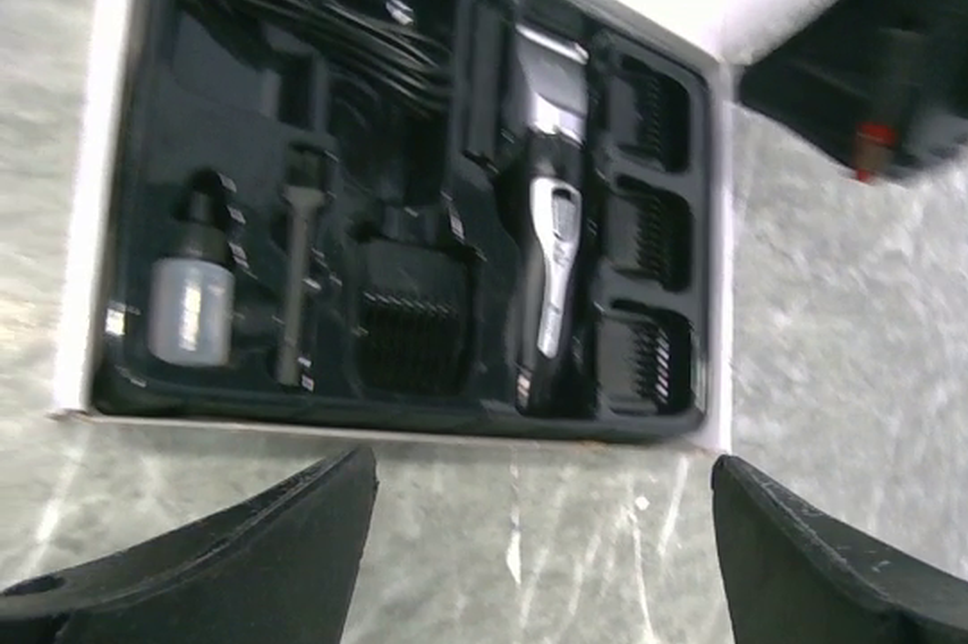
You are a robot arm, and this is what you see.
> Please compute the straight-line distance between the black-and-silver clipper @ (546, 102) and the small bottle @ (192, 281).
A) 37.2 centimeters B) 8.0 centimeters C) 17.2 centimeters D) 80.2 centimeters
C
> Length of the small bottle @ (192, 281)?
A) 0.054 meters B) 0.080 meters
A
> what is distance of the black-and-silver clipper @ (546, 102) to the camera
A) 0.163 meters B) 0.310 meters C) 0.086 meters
B
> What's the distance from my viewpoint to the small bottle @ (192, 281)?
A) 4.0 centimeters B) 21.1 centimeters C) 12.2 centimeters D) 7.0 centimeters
B
